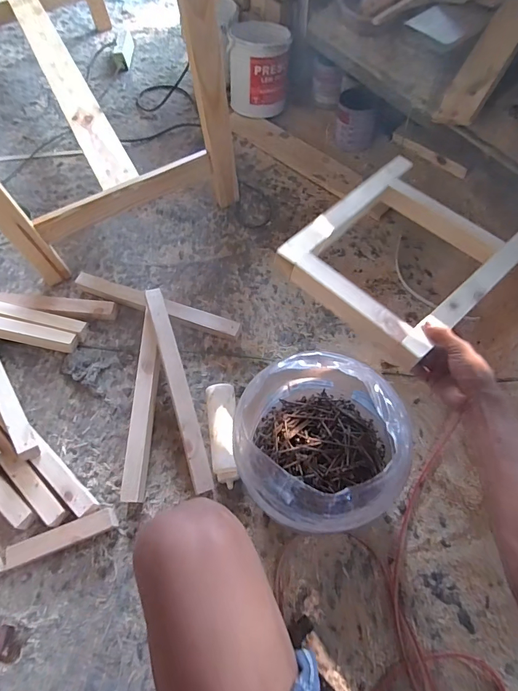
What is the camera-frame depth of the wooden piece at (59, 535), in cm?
70.3
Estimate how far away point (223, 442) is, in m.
0.73
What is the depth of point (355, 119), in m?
1.02
